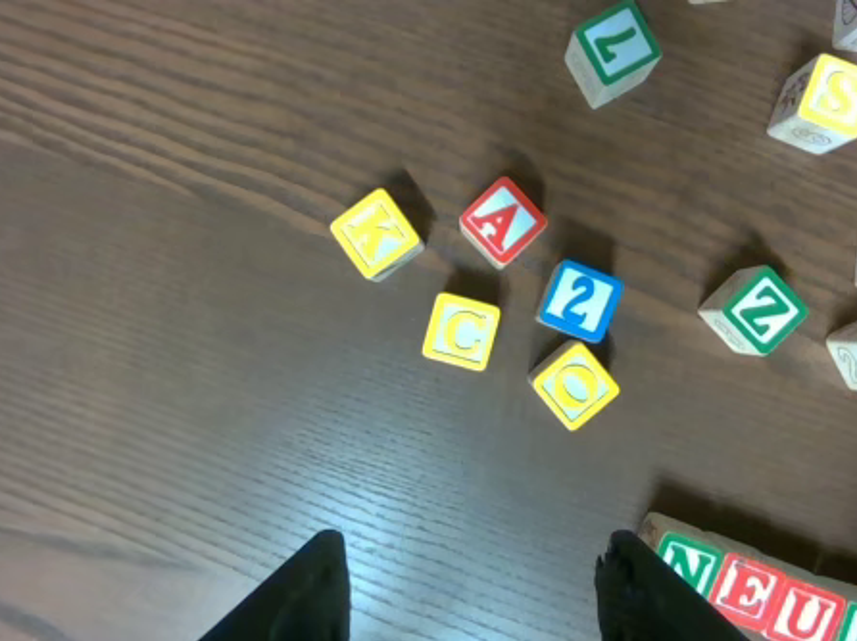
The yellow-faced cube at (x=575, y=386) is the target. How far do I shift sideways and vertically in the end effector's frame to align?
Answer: Right by 4.9 cm / down by 6.8 cm
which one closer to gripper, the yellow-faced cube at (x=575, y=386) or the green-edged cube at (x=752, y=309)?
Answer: The yellow-faced cube
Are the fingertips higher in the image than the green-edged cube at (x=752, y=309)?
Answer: No
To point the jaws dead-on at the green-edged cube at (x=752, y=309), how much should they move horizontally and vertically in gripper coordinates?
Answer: Right by 12.8 cm / down by 3.6 cm
